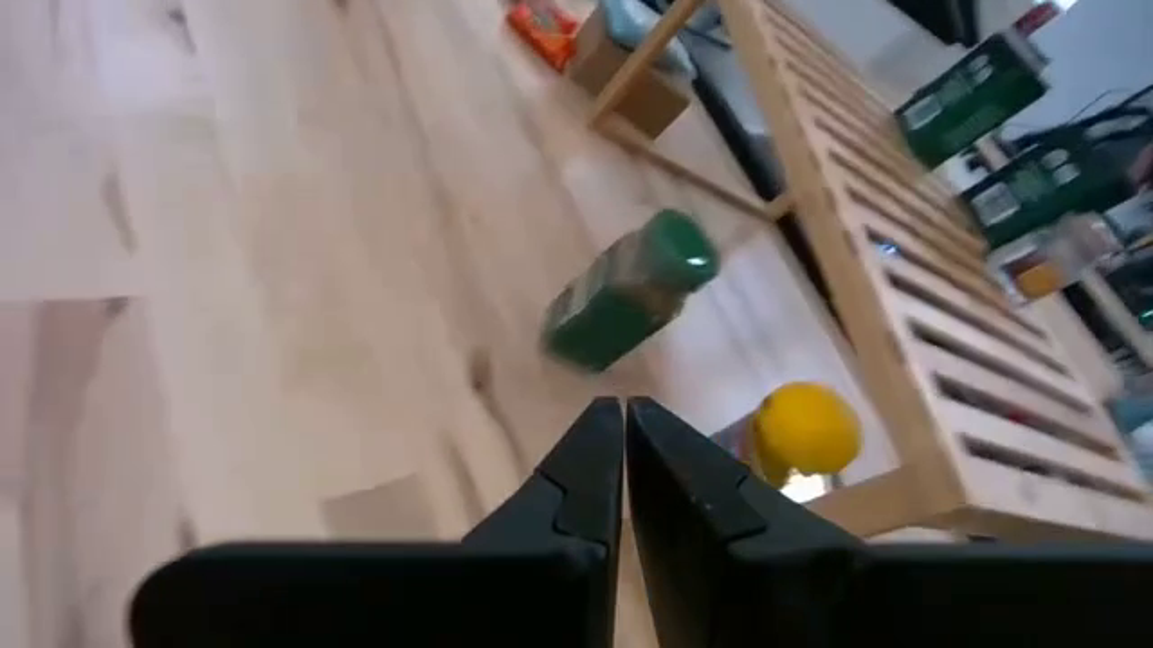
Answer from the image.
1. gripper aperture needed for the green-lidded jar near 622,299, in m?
About 0.050 meters, judging by the image.
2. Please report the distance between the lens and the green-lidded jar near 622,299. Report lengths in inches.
12.1 inches or so.
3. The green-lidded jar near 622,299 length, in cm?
Around 10.9 centimeters, longest side.
